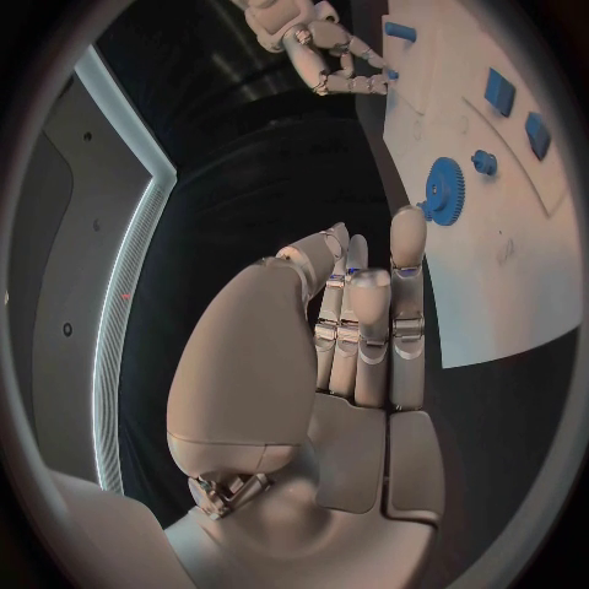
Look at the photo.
From the lens, point column 199, row 176 is about 101.9 cm away.
The distance separating point column 174, row 284 and point column 199, row 176 is roughly 71.8 cm.
From where the picture was taken, point column 268, row 180 is about 79.7 cm away.
The depth of point column 254, row 203 exceeds that of point column 432, row 277 by 58.9 cm.
